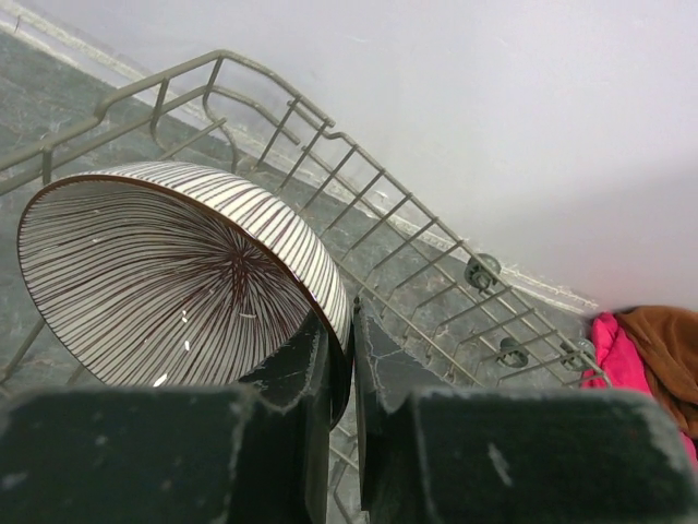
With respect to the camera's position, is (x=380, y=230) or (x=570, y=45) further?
(x=380, y=230)

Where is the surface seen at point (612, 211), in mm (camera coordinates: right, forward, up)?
(287, 459, 57)

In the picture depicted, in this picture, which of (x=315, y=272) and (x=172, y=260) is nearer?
(x=315, y=272)

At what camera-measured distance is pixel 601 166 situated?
0.409 metres

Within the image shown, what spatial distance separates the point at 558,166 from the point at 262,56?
29.1 centimetres

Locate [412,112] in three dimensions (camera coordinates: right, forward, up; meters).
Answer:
(0.056, 0.372, 0.131)

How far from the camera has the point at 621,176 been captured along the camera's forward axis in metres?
0.418

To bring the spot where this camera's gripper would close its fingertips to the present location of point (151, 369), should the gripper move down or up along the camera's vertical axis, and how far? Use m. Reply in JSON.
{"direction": "down", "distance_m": 0.023}

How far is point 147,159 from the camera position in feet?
1.120

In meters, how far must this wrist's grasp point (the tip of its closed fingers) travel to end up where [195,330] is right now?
0.060

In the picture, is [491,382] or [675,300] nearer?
[491,382]

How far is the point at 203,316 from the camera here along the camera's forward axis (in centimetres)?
16.6

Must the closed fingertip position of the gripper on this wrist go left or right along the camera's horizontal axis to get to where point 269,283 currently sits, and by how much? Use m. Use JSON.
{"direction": "left", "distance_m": 0.028}

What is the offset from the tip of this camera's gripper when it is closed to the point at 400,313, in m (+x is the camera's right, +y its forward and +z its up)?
(0.050, 0.250, -0.030)

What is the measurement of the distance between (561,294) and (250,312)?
542 millimetres

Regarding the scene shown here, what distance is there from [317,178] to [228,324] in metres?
0.285

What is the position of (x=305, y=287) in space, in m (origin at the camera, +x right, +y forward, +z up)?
(-0.010, 0.102, -0.006)

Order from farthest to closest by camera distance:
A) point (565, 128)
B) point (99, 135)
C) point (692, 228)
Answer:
point (692, 228), point (565, 128), point (99, 135)

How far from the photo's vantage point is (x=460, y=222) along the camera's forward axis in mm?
478

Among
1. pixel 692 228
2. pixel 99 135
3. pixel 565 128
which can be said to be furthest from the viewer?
pixel 692 228

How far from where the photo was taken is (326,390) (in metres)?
0.073

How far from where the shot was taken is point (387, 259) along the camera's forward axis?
41.4 centimetres

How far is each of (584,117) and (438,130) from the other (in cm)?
12.4

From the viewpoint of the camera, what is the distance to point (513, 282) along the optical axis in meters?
0.557

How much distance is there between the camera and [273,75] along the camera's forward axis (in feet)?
1.103

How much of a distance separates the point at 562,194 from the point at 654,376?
322 millimetres

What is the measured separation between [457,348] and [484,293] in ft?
0.280
